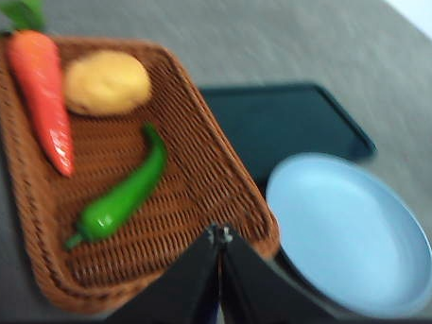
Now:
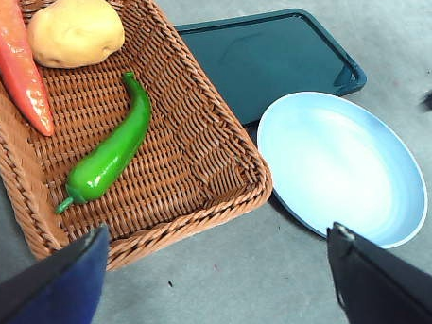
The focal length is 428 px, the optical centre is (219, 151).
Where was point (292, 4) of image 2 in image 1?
[308, 78]
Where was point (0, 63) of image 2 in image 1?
[32, 105]
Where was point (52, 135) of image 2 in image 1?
[70, 175]
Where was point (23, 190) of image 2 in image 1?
[36, 221]
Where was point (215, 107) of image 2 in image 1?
[228, 161]
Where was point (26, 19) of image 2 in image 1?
[63, 68]
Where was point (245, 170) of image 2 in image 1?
[253, 224]
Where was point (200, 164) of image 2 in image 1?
[209, 215]
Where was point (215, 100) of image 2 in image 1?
[228, 155]
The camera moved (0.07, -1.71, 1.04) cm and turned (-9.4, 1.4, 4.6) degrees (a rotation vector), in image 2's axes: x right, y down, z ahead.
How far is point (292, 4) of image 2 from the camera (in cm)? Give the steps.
Match in image 1: (308, 78)
Lens distortion: small
With the camera's turn undone = (308, 78) rotated by (9.4, -1.4, -4.6) degrees = (292, -3)
Disparity in y = -3 − 4 = -7 px, too small to triangulate
Depth by eye ≈ 66.3 cm
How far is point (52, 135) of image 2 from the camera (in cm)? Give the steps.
Match in image 1: (70, 175)
Lens distortion: small
With the camera's turn undone = (70, 175) rotated by (9.4, -1.4, -4.6) degrees = (57, 117)
Disparity in y = 117 − 135 = -18 px
Pixels from centre = 117 − 151 = -34 px
Depth = (focal length × move down − pixels from centre × move ahead) / disparity = (428 × (-1.71) − (-34) × 1.04) / (-18) = (-731.88 − (-35.36)) / (-18) = -696.52 / (-18) = 38.7 cm
